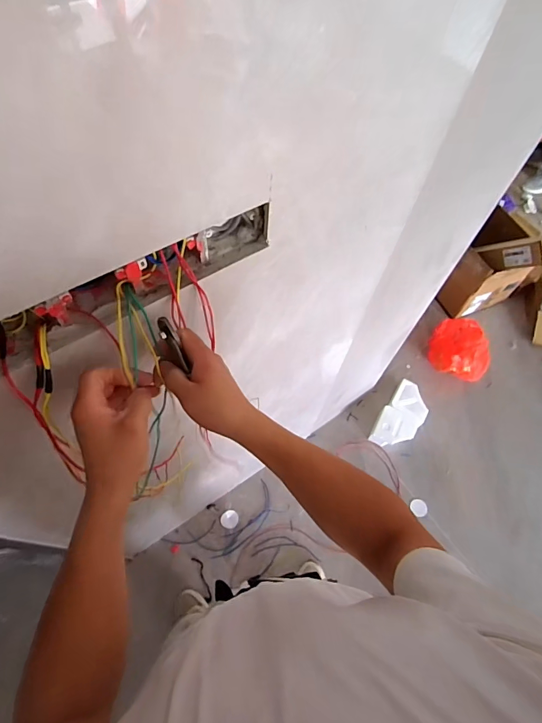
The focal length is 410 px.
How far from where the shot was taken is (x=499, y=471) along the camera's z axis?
169.4 cm

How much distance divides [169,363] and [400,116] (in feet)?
1.280

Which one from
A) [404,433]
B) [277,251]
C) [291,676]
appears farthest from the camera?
[404,433]

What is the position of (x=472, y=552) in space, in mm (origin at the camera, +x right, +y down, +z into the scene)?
(752, 713, 1513)

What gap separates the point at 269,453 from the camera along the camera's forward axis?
47.6cm

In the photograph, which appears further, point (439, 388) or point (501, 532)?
point (439, 388)

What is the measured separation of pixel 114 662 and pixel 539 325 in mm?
2147

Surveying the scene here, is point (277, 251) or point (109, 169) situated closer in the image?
point (109, 169)

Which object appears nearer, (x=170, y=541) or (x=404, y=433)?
(x=170, y=541)

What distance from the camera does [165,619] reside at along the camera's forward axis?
1.316 metres

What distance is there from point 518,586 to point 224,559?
1.060 meters

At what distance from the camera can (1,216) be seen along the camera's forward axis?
0.291 metres

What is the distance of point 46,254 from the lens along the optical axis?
332 mm

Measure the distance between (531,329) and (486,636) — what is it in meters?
2.014

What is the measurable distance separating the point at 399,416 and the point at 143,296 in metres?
1.394

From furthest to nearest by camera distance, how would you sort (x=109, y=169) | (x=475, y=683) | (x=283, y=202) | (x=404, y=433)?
1. (x=404, y=433)
2. (x=283, y=202)
3. (x=109, y=169)
4. (x=475, y=683)

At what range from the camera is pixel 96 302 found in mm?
459

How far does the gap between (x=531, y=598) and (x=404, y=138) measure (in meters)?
1.616

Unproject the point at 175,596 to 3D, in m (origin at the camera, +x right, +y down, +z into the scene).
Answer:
(-0.320, 0.787, 1.363)

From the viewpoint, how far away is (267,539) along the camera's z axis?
1.527 metres

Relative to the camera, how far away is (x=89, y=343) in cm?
45.1

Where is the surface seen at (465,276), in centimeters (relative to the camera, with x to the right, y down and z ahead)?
(86.3, -37.7, 179.7)

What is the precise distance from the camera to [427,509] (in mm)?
1554
